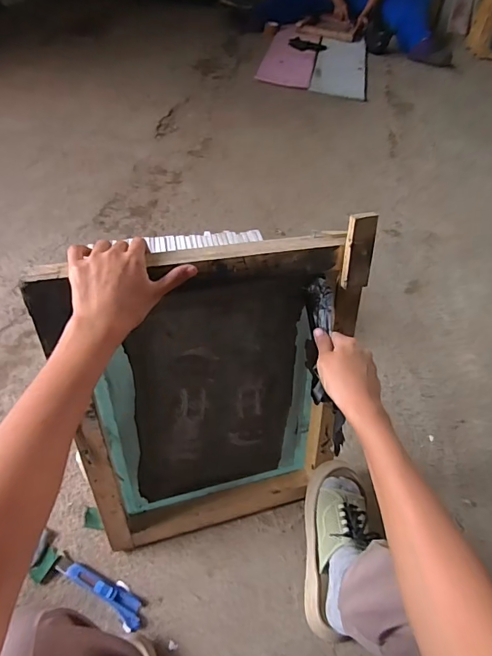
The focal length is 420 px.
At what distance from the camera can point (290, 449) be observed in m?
0.704

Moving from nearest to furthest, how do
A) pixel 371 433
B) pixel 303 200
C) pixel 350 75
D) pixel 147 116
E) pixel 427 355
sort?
1. pixel 371 433
2. pixel 427 355
3. pixel 303 200
4. pixel 147 116
5. pixel 350 75

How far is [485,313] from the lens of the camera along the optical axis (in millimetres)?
1061

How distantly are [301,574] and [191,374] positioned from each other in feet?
1.260

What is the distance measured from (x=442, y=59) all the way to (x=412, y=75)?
0.245m

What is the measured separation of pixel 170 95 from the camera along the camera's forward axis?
1790 mm

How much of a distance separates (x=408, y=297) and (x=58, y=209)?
1.031m

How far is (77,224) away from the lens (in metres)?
1.191

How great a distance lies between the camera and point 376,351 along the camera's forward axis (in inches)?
36.55

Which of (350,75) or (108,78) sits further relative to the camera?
(350,75)

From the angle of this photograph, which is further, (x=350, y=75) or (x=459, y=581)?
(x=350, y=75)

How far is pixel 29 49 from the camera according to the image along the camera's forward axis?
1.979m

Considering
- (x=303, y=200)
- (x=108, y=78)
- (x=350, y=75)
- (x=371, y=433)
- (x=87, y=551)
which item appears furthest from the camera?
(x=350, y=75)

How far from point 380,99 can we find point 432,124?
0.307 metres

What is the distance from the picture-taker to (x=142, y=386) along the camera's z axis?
54.2 cm

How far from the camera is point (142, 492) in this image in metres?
0.640

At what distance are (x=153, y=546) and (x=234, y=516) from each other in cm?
13.7

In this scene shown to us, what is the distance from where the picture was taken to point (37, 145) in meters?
1.423

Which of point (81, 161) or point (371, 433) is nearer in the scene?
point (371, 433)

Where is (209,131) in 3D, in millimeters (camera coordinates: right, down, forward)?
(-143, -771, 1630)

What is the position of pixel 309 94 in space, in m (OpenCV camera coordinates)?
(0.301, -1.111, 1.974)

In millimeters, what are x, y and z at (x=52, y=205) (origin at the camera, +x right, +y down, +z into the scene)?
(-575, -363, 1232)

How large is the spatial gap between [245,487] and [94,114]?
4.941ft
